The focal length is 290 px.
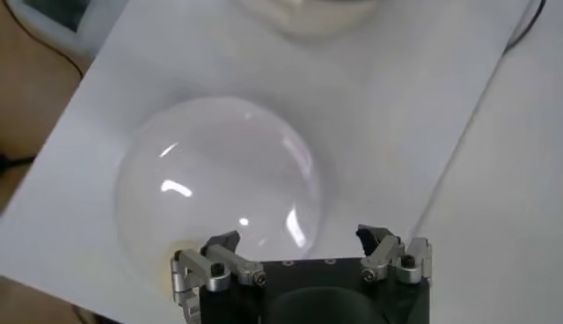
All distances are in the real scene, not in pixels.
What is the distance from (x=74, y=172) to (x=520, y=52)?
0.795 m

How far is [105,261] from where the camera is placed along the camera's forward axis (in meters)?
0.432

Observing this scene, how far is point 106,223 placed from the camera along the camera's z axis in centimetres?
42.8

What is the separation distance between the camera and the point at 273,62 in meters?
0.467

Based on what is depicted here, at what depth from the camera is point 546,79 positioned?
0.558m

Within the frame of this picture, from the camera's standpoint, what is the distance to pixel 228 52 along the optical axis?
0.452m

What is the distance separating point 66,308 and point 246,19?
3.960 feet

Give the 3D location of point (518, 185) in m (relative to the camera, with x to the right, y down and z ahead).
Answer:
(0.464, 0.035, 0.567)

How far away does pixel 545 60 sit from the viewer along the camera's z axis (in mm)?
556

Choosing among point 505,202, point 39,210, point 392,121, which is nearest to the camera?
point 39,210

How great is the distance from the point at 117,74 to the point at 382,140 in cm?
43.6

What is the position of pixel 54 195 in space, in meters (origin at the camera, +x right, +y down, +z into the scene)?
(-0.329, 0.040, 0.412)

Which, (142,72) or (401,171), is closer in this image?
(142,72)

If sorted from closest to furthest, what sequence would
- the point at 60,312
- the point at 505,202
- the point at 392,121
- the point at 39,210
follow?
the point at 39,210, the point at 392,121, the point at 505,202, the point at 60,312

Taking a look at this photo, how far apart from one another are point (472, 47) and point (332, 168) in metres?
0.353

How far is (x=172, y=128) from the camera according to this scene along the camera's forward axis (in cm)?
42.8

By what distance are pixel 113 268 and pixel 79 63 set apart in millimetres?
954

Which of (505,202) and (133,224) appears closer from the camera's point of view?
(133,224)

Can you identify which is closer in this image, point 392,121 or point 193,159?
point 193,159

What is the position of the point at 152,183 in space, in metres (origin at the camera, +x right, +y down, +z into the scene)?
(-0.197, 0.024, 0.432)

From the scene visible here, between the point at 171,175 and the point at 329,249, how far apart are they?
0.941ft

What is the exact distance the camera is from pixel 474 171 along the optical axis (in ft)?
1.796

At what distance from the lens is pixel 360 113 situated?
1.644 ft
